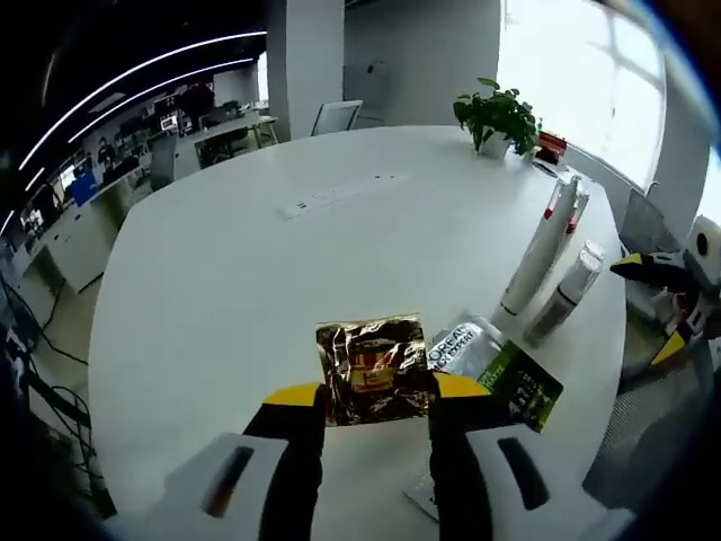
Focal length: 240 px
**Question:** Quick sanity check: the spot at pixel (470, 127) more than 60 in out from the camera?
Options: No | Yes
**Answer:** No

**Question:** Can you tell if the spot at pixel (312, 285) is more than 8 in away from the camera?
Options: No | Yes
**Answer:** Yes

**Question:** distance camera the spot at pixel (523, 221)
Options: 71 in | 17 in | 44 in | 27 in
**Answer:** 17 in

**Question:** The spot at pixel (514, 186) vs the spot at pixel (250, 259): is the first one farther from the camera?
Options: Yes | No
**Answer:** Yes

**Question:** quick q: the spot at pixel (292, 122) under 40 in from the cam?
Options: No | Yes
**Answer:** No

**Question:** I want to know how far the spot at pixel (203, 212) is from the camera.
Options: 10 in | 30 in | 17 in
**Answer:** 17 in

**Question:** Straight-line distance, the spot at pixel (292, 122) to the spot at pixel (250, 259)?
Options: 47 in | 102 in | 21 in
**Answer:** 102 in

